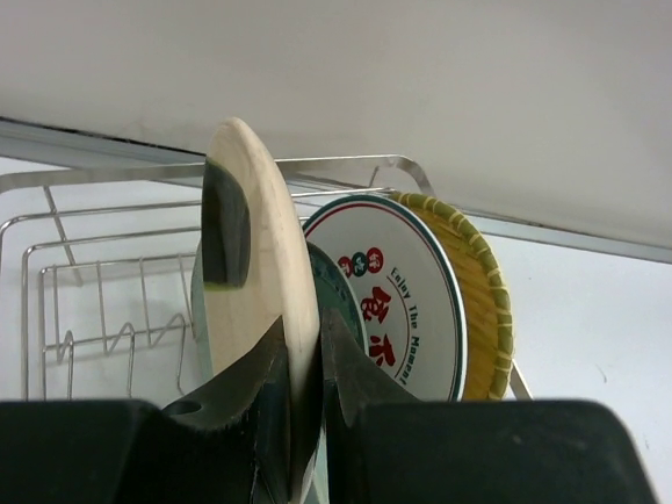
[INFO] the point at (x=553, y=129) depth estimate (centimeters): 45
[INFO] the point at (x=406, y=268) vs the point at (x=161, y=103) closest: point at (x=406, y=268)
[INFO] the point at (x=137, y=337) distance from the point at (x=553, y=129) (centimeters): 42
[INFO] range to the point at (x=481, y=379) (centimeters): 24
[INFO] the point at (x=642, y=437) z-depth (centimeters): 43
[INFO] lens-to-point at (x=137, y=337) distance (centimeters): 35
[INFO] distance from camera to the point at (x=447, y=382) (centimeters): 23
